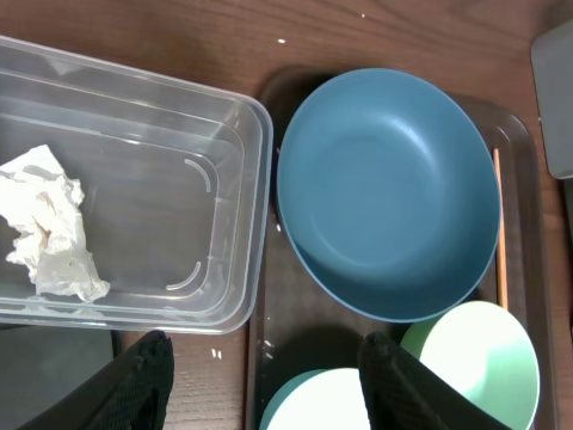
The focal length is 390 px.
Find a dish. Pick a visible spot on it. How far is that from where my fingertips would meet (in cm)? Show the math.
Where the fingertips would meet: at (260, 353), depth ≈ 9.5 cm
Dish: at (387, 192), depth ≈ 35.3 cm
Ahead = object depth - fingertip depth = 35.3 - 9.5 = 25.8 cm
Right of the fingertips ≈ 11.3 cm
Down from the fingertips ≈ -5.5 cm
Straight-line distance = √(ahead² + right² + down²) = √(25.8² + 11.3² + (-5.5)²) = 28.7 cm
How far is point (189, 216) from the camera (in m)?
0.303
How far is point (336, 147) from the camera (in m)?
0.345
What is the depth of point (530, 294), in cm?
38.3
